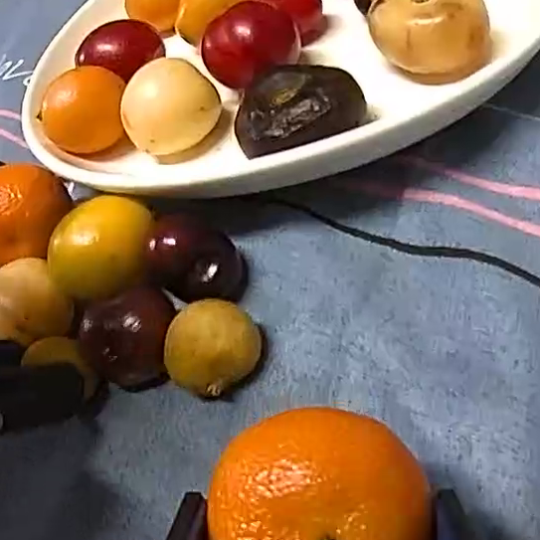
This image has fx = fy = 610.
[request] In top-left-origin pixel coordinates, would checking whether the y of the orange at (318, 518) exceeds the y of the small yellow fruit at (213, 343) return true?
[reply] Yes
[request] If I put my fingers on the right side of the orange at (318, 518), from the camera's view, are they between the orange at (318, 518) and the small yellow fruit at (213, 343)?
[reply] No
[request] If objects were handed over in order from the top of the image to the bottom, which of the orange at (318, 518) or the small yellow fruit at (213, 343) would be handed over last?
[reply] The orange
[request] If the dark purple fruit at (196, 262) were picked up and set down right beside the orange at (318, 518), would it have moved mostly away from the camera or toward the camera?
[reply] Toward the camera
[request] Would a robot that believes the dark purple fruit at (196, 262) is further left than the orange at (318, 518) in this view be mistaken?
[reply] No
